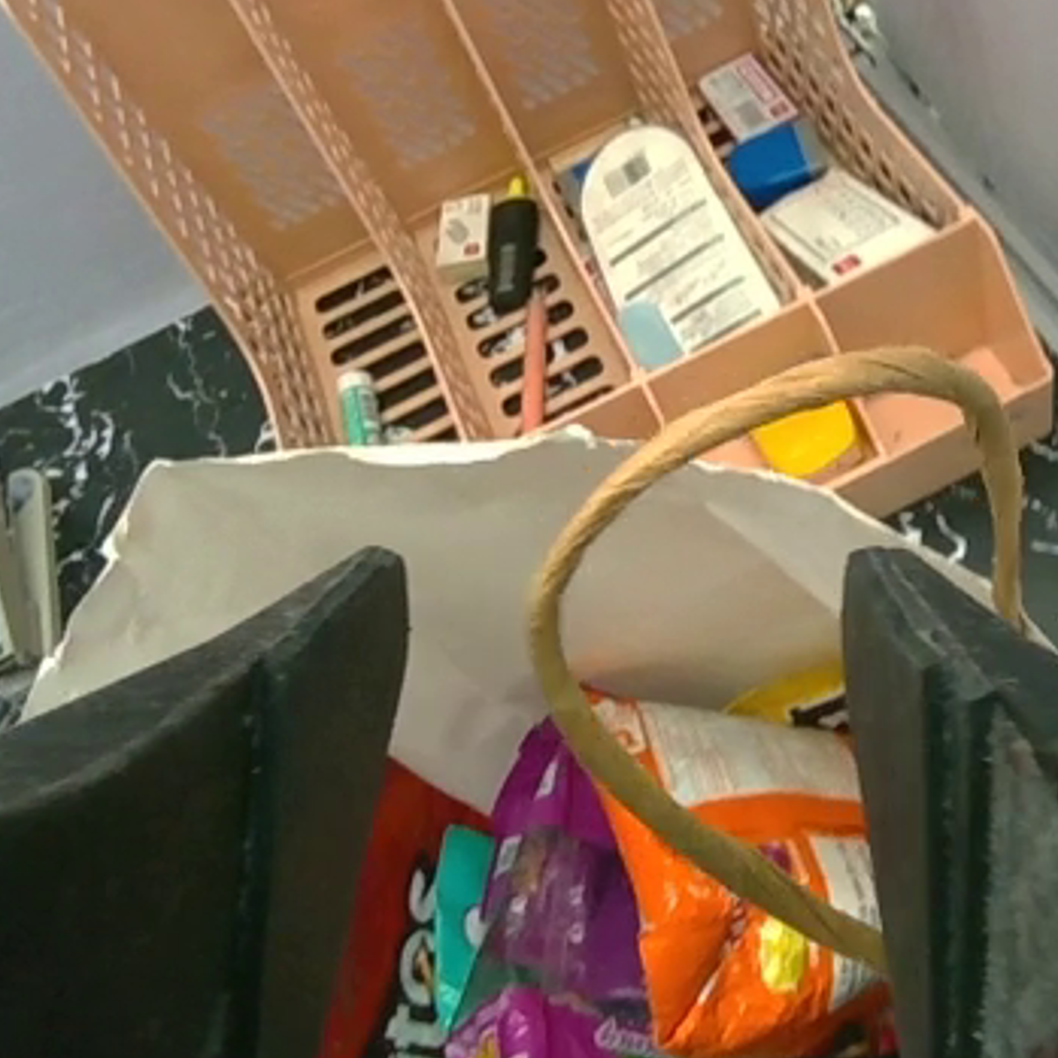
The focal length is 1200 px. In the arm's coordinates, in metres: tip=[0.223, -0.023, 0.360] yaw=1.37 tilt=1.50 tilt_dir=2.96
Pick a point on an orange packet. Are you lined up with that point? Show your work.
Orange packet: pixel (762, 983)
Where the gripper would land, going straight down: (832, 913)
Offset right in the picture ≈ -0.017 m
Offset up in the picture ≈ -0.015 m
Picture right, in the arm's axes = (cos(yaw), sin(yaw)) = (cos(1.37), sin(1.37)) = (0.199, 0.980)
Picture up, in the arm's axes = (-sin(yaw), cos(yaw)) = (-0.980, 0.199)
Move = offset right × picture right + offset up × picture up = -0.017 × (0.199, 0.980) + (-0.015) × (-0.980, 0.199) = (0.011, -0.020) m
Goal = tip + move = (0.223, -0.023) + (0.011, -0.020) = (0.234, -0.043) m
Length of the move = √(0.011² + (-0.020)²) = 0.023 m
Lined up (within 0.02 m)? 0.023 ≥ 0.02, so no
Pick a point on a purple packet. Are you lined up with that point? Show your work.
Purple packet: pixel (601, 1032)
Where the gripper would land, going straight down: (832, 913)
Offset right in the picture ≈ -0.067 m
Offset up in the picture ≈ -0.018 m
Picture right, in the arm's axes = (cos(yaw), sin(yaw)) = (cos(1.37), sin(1.37)) = (0.199, 0.980)
Picture up, in the arm's axes = (-sin(yaw), cos(yaw)) = (-0.980, 0.199)
Move = offset right × picture right + offset up × picture up = -0.067 × (0.199, 0.980) + (-0.018) × (-0.980, 0.199) = (0.004, -0.069) m
Goal = tip + move = (0.223, -0.023) + (0.004, -0.069) = (0.227, -0.092) m
Length of the move = √(0.004² + (-0.069)²) = 0.069 m
Lined up (within 0.02 m)? 0.069 ≥ 0.02, so no
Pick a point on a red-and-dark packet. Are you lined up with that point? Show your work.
Red-and-dark packet: pixel (401, 1004)
Where the gripper would land, going straight down: (832, 913)
Offset right in the picture ≈ -0.135 m
Offset up in the picture ≈ -0.004 m
Picture right, in the arm's axes = (cos(yaw), sin(yaw)) = (cos(1.37), sin(1.37)) = (0.199, 0.980)
Picture up, in the arm's axes = (-sin(yaw), cos(yaw)) = (-0.980, 0.199)
Move = offset right × picture right + offset up × picture up = -0.135 × (0.199, 0.980) + (-0.004) × (-0.980, 0.199) = (-0.023, -0.133) m
Goal = tip + move = (0.223, -0.023) + (-0.023, -0.133) = (0.200, -0.156) m
Length of the move = √((-0.023)² + (-0.133)²) = 0.135 m
Lined up (within 0.02 m)? 0.135 ≥ 0.02, so no
